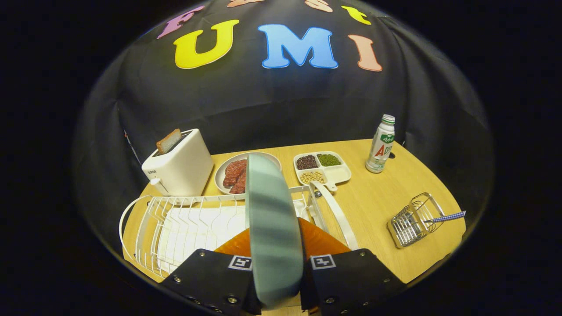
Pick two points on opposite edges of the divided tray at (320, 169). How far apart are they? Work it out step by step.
Actual size ≈ 16.2 cm
Opposite edges: (295, 171), (351, 171)
Apparent size = 351 − 295 = 56 px
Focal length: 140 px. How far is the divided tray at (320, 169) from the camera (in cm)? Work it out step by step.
Depth = focal length × actual size ÷ apparent size = 140 × 16.2 ÷ 56 = 40.5 cm
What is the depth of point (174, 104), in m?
0.433
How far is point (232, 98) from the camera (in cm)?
50.1
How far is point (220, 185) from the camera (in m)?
0.362
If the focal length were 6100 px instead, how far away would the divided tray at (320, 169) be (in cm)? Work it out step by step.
Depth = focal length × actual size ÷ apparent size = 6100 × 16.2 ÷ 56 = 1764.6 cm
